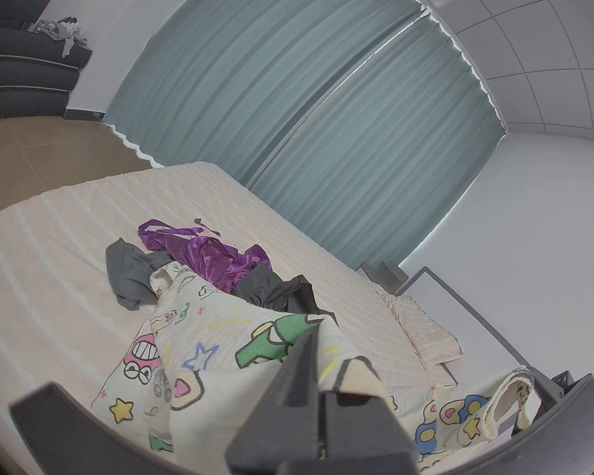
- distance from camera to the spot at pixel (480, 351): 0.81 meters
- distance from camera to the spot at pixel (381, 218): 1.73 meters
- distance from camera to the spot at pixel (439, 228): 1.73 meters
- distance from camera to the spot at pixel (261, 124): 1.37 meters
